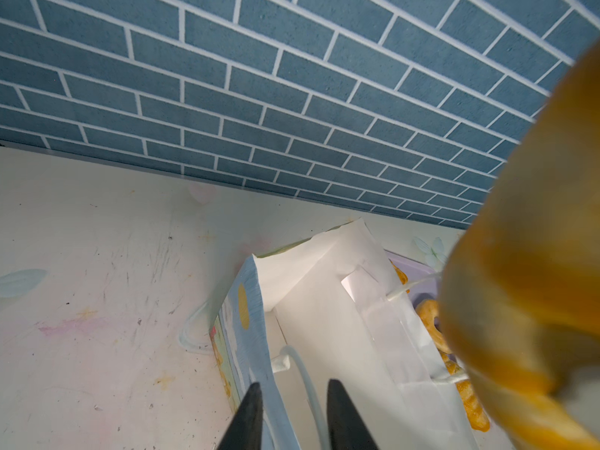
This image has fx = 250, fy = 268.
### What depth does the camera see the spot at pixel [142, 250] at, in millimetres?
approximately 402 mm

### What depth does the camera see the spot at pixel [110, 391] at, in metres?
approximately 0.297 m

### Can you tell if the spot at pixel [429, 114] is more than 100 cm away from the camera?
no

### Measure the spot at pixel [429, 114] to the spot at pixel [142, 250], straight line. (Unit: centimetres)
approximately 52.9 cm

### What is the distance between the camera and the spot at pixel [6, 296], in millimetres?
approximately 309 mm

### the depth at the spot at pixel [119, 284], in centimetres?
approximately 36.3 cm

